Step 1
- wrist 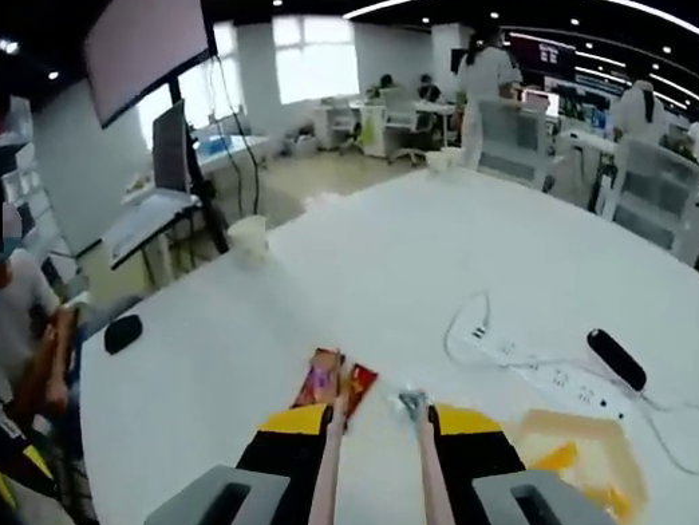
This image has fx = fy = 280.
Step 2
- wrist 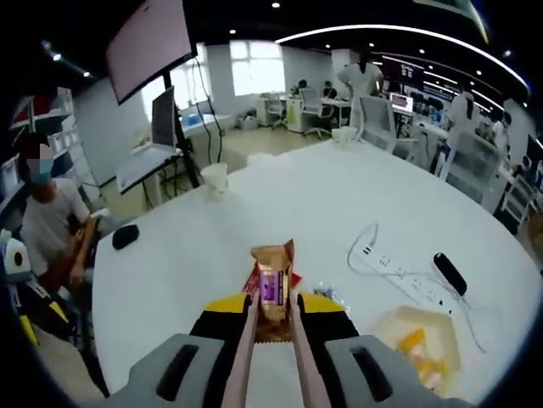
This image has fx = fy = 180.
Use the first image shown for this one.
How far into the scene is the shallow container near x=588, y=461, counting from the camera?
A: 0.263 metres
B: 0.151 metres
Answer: B
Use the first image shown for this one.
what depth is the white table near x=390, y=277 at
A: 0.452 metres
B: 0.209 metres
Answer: A
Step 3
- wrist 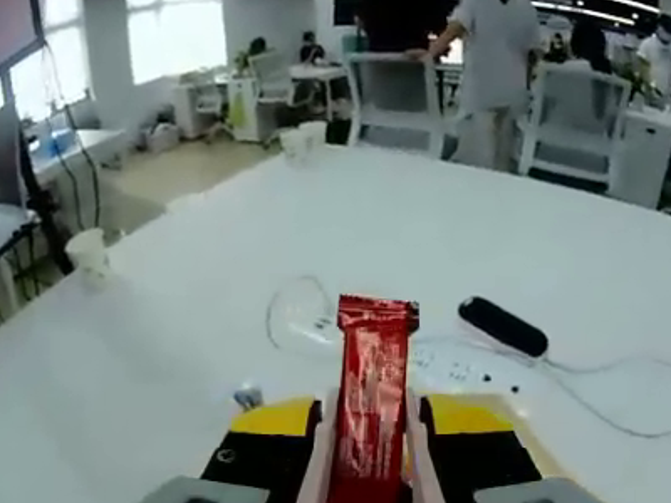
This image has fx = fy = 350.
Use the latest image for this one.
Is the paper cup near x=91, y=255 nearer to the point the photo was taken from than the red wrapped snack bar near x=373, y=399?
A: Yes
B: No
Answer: B
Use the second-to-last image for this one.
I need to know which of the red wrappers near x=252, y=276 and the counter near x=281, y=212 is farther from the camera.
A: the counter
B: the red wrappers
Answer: A
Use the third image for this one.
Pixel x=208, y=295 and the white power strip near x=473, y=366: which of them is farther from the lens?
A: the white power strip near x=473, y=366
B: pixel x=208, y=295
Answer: B
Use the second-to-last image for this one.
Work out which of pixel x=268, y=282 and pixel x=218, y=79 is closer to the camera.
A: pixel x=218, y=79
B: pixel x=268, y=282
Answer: B
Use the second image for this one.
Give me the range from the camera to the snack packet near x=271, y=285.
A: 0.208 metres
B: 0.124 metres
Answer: B
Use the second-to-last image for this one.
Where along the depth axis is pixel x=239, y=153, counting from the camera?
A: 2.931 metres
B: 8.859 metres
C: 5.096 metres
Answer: A
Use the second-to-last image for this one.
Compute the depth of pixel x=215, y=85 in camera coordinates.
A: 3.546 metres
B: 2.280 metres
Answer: A
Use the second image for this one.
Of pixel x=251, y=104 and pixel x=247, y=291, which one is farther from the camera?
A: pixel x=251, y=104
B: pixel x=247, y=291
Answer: A
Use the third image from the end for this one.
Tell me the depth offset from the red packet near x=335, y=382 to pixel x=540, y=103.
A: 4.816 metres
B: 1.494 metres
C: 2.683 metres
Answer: B
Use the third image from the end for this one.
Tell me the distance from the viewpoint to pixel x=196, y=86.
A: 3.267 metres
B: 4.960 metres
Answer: A
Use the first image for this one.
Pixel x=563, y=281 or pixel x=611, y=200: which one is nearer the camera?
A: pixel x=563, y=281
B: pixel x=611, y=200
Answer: A
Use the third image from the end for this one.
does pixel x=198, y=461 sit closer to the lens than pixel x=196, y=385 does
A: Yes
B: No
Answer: A
